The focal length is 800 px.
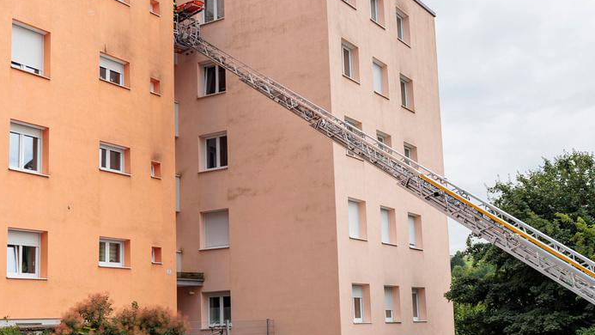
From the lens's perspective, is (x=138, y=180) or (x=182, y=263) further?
(x=182, y=263)

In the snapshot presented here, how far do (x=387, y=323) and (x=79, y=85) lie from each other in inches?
528

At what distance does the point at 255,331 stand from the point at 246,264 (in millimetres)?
2225

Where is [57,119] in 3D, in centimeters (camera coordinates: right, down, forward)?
(-619, -123, 2084)

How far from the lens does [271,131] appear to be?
27.2 metres

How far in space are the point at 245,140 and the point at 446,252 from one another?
10457mm

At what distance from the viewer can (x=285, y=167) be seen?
26.7m

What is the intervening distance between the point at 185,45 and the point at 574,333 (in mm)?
15838

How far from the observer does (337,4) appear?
2774cm

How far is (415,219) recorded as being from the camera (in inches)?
1228

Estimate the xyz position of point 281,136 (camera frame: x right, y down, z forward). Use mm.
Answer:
(-546, -1052, 26959)

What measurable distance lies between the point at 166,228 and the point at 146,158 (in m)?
2.14

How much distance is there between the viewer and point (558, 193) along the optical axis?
81.8 ft

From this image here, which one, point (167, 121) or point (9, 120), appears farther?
point (167, 121)

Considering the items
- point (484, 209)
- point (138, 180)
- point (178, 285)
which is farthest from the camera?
point (178, 285)

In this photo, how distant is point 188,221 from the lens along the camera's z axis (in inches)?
1121

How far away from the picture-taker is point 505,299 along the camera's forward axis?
24.5 m

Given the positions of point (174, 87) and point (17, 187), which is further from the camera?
point (174, 87)

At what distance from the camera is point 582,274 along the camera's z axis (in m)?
16.6

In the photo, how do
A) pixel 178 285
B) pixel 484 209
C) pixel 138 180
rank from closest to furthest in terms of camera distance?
pixel 484 209 < pixel 138 180 < pixel 178 285

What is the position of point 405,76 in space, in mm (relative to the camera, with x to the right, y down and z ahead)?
(4370, -3655, 32296)

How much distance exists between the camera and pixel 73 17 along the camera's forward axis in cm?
2179

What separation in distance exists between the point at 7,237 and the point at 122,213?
12.4 feet
